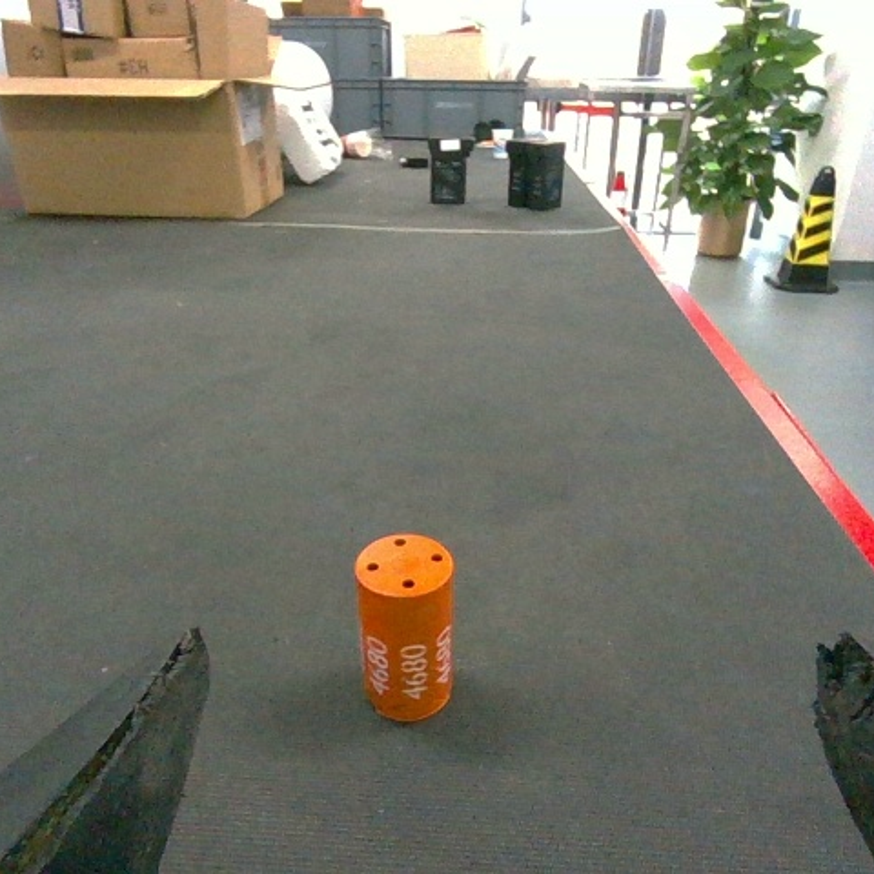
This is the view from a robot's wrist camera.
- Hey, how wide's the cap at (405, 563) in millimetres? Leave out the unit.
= 43
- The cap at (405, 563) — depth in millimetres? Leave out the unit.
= 325
